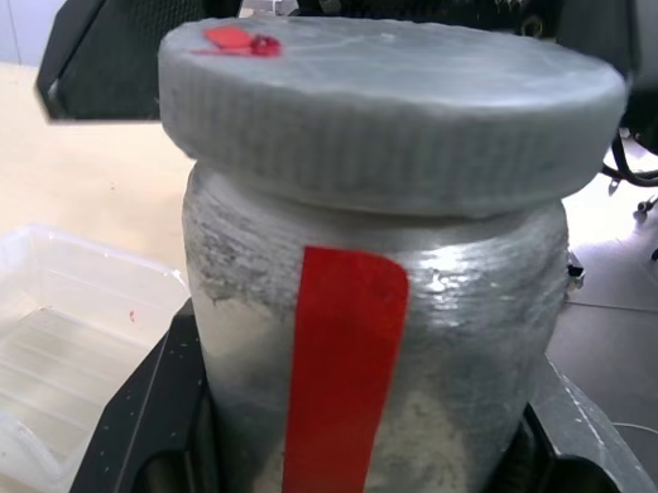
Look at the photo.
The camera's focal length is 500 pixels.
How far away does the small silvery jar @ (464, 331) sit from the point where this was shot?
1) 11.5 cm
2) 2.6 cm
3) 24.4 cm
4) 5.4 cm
4

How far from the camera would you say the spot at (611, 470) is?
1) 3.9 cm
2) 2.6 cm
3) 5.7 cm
3

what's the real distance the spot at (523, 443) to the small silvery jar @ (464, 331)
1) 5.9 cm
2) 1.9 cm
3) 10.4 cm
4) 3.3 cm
2

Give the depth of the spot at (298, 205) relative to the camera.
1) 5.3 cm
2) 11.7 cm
1

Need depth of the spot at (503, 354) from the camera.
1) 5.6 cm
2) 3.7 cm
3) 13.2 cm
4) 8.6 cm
1

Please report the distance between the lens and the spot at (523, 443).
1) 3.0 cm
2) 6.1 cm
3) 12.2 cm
2

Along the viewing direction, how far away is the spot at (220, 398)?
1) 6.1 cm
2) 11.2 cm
1

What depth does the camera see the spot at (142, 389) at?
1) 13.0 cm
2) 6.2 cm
2

